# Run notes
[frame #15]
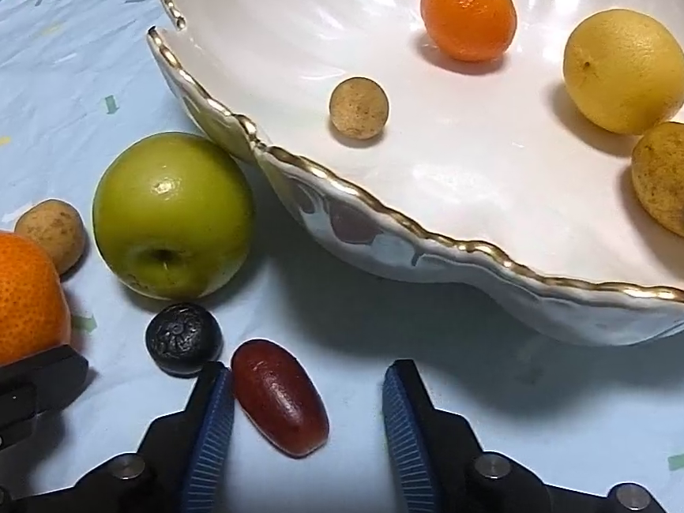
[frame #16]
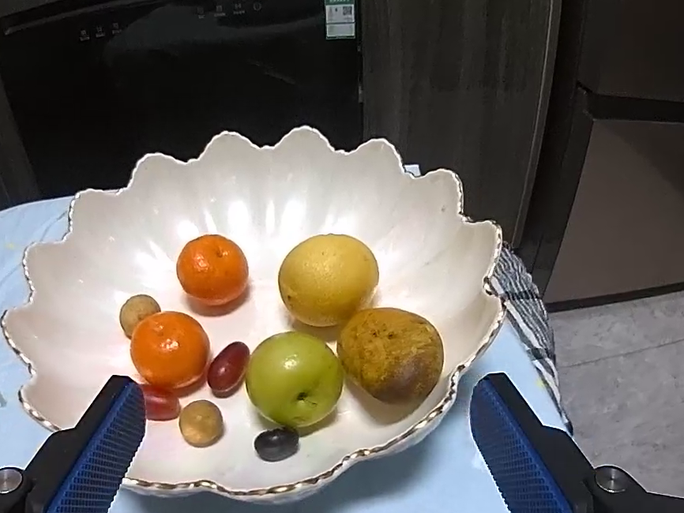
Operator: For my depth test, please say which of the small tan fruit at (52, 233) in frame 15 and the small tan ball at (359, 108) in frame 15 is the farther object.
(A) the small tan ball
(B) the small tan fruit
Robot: A
